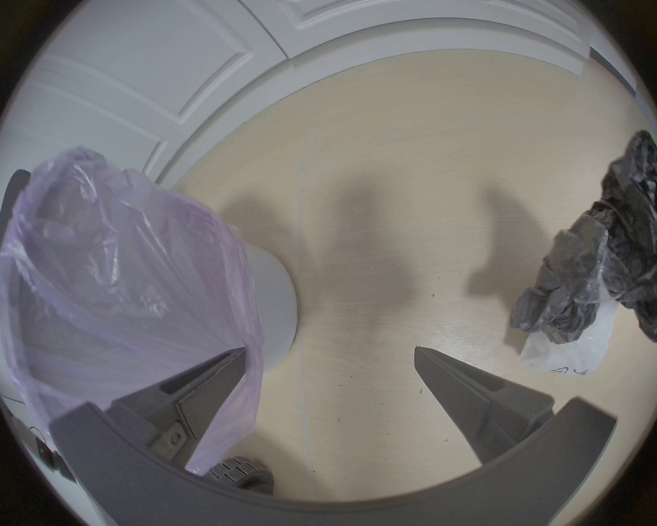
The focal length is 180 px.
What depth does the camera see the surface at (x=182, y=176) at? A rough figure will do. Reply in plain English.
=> The camera is separated from the surface at (x=182, y=176) by 56 cm.
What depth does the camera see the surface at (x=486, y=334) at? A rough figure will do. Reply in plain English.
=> The camera is separated from the surface at (x=486, y=334) by 12 cm.
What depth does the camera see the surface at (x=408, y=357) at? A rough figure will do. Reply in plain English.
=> The camera is separated from the surface at (x=408, y=357) by 16 cm.
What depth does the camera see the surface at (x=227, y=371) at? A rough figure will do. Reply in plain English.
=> The camera is separated from the surface at (x=227, y=371) by 7 cm.
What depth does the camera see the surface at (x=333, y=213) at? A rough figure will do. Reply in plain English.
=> The camera is separated from the surface at (x=333, y=213) by 22 cm.
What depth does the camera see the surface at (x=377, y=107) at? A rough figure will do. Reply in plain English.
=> The camera is separated from the surface at (x=377, y=107) by 22 cm.
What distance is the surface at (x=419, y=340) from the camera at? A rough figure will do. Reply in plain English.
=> The surface at (x=419, y=340) has a depth from the camera of 15 cm.
